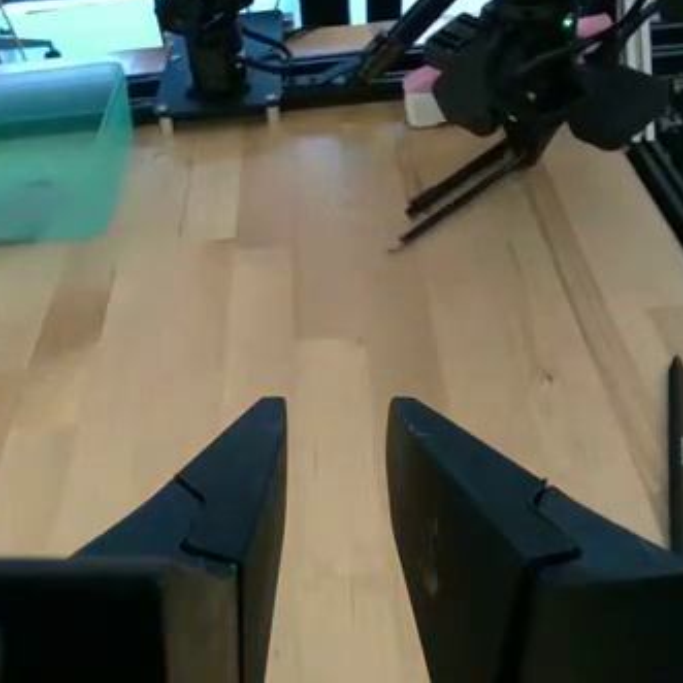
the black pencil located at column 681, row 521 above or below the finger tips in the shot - below
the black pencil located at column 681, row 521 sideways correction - right: 20 centimetres
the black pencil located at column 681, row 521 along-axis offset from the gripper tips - 19 centimetres
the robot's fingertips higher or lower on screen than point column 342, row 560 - higher
